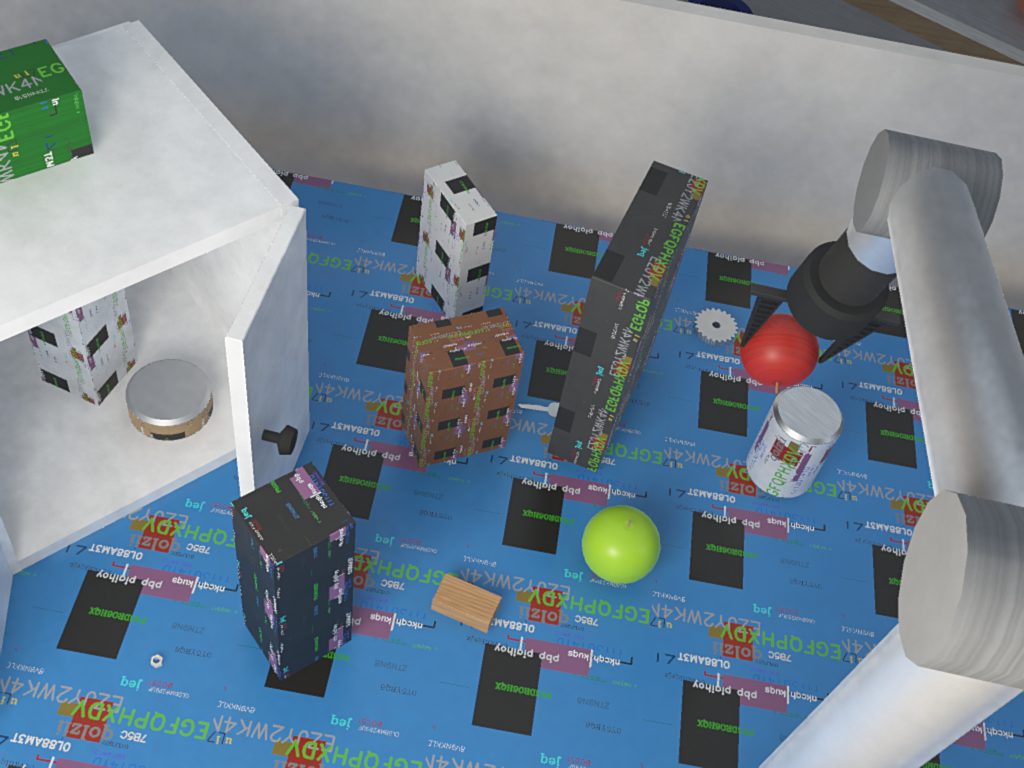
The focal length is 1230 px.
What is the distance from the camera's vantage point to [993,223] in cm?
154.4

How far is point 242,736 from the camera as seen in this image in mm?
1095

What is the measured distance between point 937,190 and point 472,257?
24.34 inches

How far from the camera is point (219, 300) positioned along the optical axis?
129.6 centimetres

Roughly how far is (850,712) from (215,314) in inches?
35.40

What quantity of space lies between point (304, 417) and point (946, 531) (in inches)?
33.56

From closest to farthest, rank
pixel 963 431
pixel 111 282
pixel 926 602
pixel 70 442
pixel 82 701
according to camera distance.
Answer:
pixel 926 602, pixel 963 431, pixel 111 282, pixel 82 701, pixel 70 442

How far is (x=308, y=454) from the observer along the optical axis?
128.3 centimetres

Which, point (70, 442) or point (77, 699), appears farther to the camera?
point (70, 442)

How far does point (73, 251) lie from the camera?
3.223ft

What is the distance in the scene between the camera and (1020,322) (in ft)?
5.01

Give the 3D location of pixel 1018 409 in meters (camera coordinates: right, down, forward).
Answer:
(0.238, 0.012, 0.577)

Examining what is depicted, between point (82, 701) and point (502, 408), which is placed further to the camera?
point (502, 408)

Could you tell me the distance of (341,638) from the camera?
45.06 inches

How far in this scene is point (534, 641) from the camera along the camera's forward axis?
1.19 meters

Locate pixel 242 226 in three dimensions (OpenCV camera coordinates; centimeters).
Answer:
(-22.5, -13.2, 102.6)

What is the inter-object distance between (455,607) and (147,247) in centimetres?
44.2
